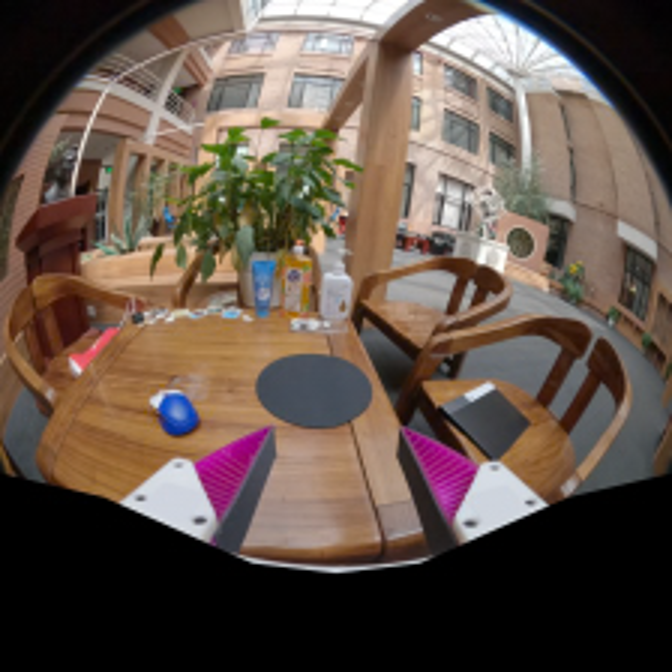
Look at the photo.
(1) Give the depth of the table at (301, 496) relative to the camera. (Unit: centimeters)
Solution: 27.6
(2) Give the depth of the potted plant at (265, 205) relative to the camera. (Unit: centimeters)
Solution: 104.8
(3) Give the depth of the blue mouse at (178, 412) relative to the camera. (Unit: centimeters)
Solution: 32.1
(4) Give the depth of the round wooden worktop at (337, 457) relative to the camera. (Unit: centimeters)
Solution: 33.9
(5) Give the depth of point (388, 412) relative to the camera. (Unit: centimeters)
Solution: 43.1
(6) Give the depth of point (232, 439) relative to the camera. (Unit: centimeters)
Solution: 33.9
